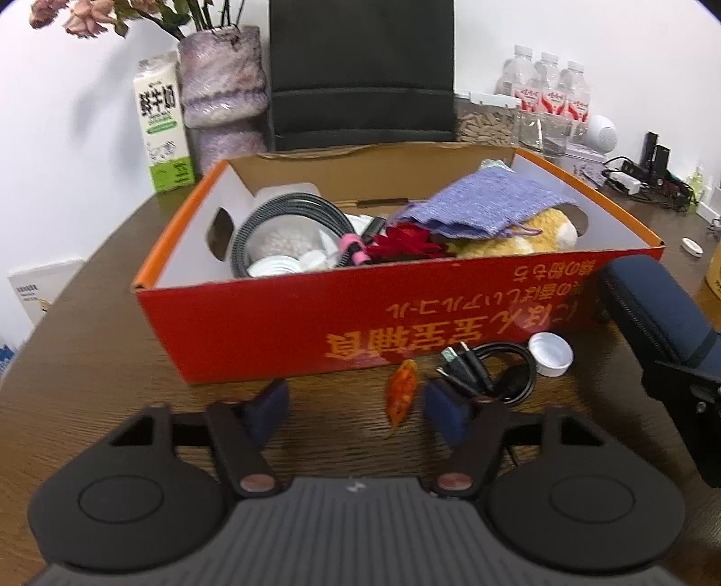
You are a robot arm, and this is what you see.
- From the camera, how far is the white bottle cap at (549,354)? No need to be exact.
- ~178mm
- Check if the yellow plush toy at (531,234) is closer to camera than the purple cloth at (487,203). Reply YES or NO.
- YES
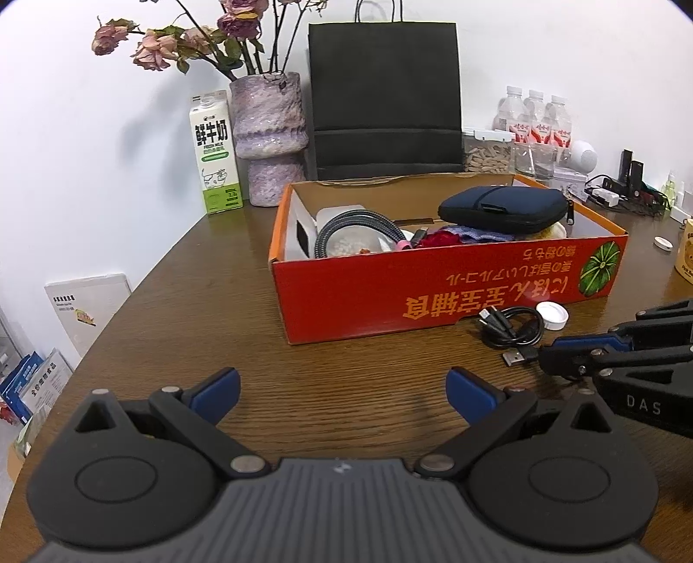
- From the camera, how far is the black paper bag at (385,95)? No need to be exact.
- ~467mm
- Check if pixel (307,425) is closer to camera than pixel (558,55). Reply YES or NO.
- YES
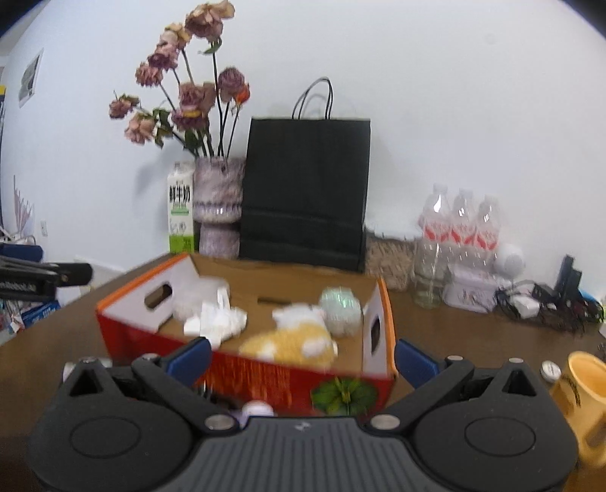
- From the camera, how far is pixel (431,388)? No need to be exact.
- ~69mm
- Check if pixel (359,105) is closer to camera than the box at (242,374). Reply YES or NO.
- NO
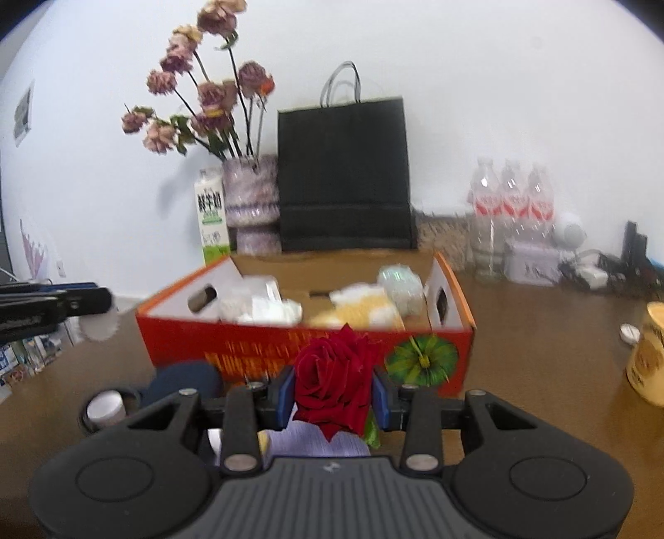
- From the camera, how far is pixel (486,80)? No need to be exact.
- ~468mm
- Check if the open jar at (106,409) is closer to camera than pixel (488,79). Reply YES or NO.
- YES
